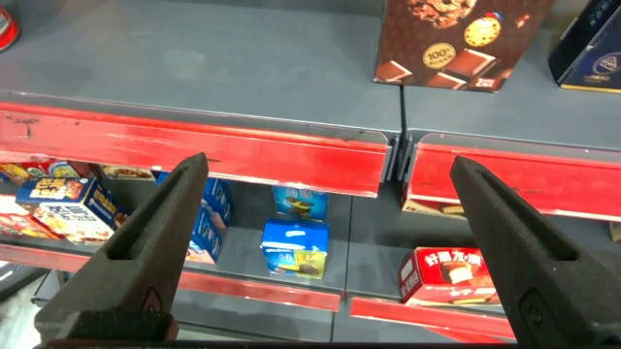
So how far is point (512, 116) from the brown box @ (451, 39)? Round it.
Somewhere around 7cm.

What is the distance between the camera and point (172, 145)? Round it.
About 23cm.

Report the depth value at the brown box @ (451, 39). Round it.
Looks like 20cm.

